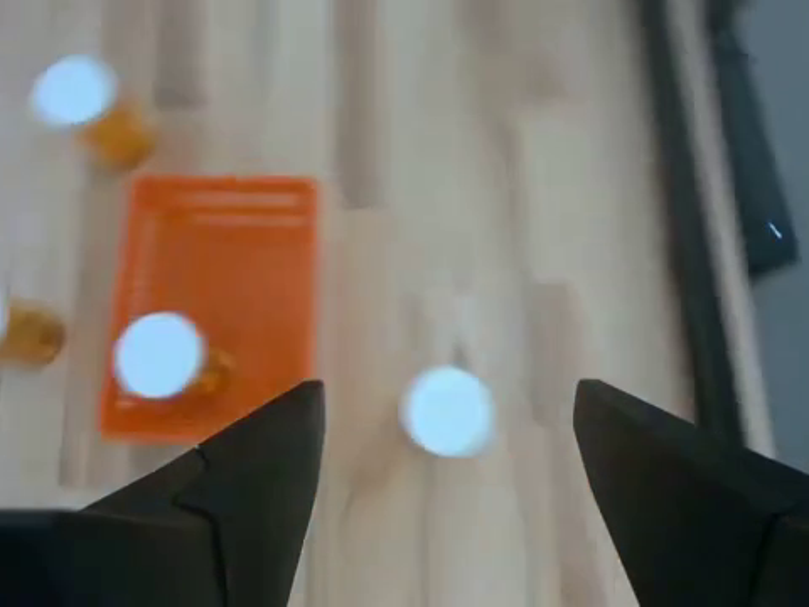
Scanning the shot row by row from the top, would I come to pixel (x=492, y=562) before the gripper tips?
No.

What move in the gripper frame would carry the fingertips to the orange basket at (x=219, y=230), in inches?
The gripper should go 5.1 inches left, 1.0 inches down and 10.4 inches forward.

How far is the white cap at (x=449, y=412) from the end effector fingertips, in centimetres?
Around 17.7 centimetres to the white cap at (x=449, y=412).

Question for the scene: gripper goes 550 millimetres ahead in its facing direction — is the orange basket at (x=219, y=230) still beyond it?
no

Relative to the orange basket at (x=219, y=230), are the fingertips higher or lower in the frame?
In the frame, the fingertips appear lower than the orange basket at (x=219, y=230).

